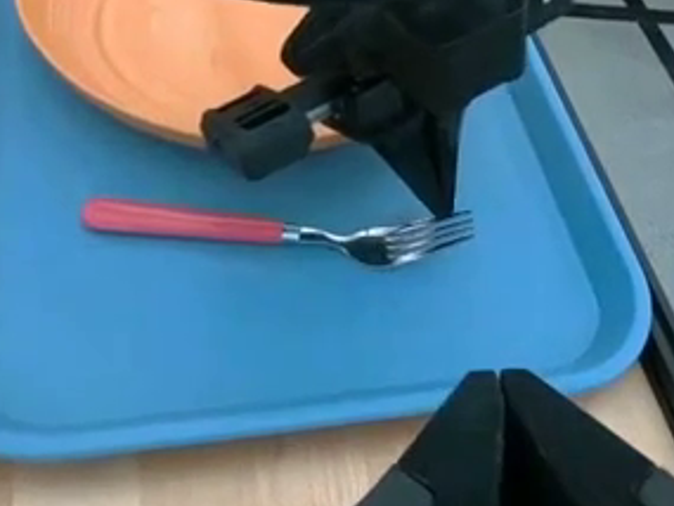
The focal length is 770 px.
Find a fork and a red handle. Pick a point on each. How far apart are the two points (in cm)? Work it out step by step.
Fork: pixel (381, 244), depth ≈ 40.3 cm
Red handle: pixel (114, 216), depth ≈ 37.2 cm
Difference across the image ≈ 12.9 cm
Depth difference = 40.3 - 37.2 = 3.1 cm
Straight-line distance = sqrt(difference across the image^2 + depth difference^2) = sqrt(12.9^2 + 3.1^2) = 13.3 cm
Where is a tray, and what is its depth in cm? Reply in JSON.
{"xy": [88, 346], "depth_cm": 33.6}
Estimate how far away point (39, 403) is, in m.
0.316
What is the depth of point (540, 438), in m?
0.082
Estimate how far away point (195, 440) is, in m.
0.304
